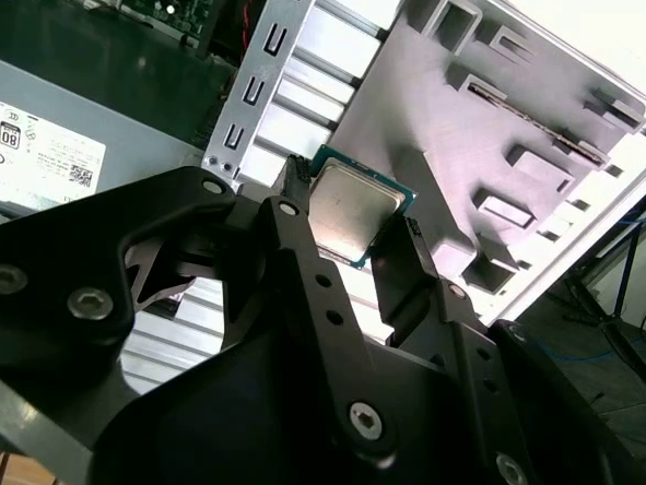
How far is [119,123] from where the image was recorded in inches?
7.78

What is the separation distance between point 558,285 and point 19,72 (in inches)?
64.55

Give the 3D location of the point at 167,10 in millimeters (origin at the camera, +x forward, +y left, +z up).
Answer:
(288, 106, 158)

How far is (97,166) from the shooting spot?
209 mm

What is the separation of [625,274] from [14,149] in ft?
4.74

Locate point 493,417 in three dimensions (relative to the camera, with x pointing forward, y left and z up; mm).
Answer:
(79, -31, -32)

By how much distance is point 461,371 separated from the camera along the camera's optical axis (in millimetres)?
89

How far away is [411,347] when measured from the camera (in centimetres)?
11.5

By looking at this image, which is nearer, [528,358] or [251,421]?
[251,421]

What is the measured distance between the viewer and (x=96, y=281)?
0.07 m

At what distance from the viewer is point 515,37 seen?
298mm

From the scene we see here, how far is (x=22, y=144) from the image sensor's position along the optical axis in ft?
0.66

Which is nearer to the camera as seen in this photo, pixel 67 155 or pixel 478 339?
pixel 478 339

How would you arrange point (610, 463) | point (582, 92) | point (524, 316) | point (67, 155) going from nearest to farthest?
point (610, 463) → point (67, 155) → point (582, 92) → point (524, 316)

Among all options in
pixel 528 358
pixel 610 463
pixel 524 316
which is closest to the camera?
pixel 610 463

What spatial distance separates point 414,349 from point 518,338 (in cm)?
2.7

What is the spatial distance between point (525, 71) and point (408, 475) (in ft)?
1.13

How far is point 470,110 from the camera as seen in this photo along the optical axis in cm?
35.0

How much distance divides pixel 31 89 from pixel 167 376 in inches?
17.12

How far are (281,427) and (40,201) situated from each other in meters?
0.21

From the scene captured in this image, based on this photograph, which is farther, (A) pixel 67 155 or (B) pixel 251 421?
(A) pixel 67 155

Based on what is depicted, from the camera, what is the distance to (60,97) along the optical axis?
19.0 cm

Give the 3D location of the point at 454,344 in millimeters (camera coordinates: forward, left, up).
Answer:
(97, -29, -23)
